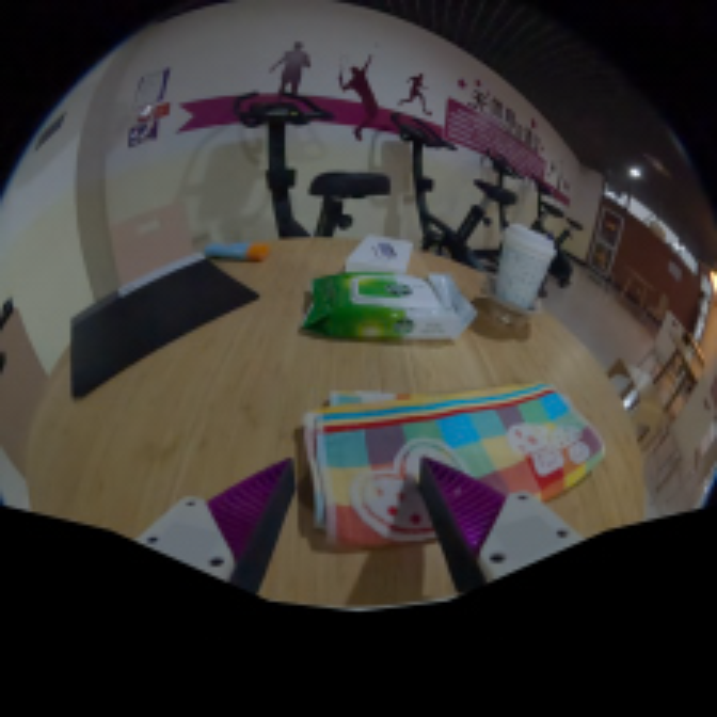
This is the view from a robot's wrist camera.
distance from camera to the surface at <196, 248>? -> The camera is 151.5 centimeters from the surface at <196, 248>.
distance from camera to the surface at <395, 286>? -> The camera is 36.2 centimeters from the surface at <395, 286>.
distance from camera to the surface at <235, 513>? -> The camera is 8.9 centimeters from the surface at <235, 513>.
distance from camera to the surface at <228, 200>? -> The camera is 144.1 centimeters from the surface at <228, 200>.
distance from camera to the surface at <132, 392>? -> The camera is 22.8 centimeters from the surface at <132, 392>.
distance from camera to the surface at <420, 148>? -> The camera is 156.1 centimeters from the surface at <420, 148>.
